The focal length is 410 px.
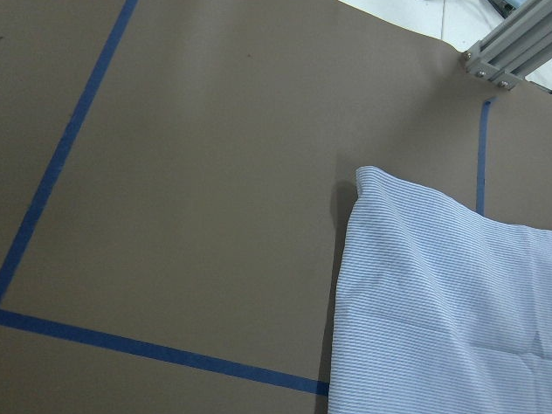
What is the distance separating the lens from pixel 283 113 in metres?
0.39

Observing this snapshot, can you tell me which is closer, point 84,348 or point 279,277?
point 84,348

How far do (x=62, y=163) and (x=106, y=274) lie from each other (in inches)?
3.76

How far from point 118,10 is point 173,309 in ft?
0.91

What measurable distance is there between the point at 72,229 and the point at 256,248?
14.4cm

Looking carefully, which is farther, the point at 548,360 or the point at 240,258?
the point at 548,360

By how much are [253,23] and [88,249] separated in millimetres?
274

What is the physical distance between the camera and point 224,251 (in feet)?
1.10

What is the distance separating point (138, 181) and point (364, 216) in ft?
0.65

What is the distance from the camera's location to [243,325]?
322mm

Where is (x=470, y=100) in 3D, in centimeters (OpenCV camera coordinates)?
(22.6, -12.4, 47.3)

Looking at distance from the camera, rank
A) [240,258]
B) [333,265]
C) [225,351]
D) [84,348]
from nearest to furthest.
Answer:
[84,348]
[225,351]
[240,258]
[333,265]

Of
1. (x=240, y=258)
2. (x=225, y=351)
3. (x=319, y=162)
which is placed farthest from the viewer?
(x=319, y=162)

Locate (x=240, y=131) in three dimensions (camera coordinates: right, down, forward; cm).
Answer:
(-3.3, -7.0, 37.4)

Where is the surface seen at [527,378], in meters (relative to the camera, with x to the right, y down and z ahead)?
(0.238, 0.162, 0.381)

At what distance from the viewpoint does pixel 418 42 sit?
47.7 centimetres

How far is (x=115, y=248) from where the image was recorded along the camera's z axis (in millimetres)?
312

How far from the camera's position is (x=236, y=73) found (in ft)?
1.29

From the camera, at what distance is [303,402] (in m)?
0.32

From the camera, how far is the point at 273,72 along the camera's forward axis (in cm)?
40.5

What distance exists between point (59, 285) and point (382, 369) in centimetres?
26.4

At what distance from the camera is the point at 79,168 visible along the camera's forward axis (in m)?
0.32

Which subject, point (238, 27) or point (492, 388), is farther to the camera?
point (238, 27)
